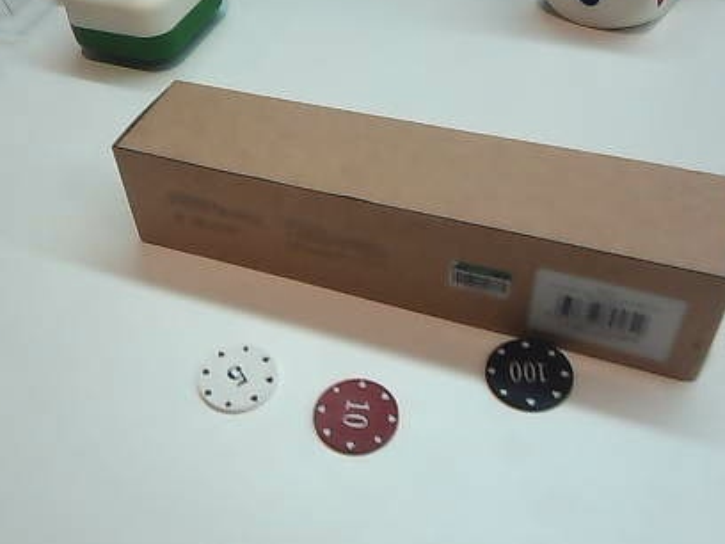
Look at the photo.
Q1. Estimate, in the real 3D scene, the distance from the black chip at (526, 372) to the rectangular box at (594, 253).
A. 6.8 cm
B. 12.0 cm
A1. A. 6.8 cm

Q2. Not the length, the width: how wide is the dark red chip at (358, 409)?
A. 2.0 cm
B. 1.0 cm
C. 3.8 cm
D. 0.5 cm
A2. C. 3.8 cm

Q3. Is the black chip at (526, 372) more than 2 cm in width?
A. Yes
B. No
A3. A. Yes

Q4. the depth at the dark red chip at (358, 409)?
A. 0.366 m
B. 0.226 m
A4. A. 0.366 m

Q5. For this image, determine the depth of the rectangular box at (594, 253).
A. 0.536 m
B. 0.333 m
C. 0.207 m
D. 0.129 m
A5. B. 0.333 m

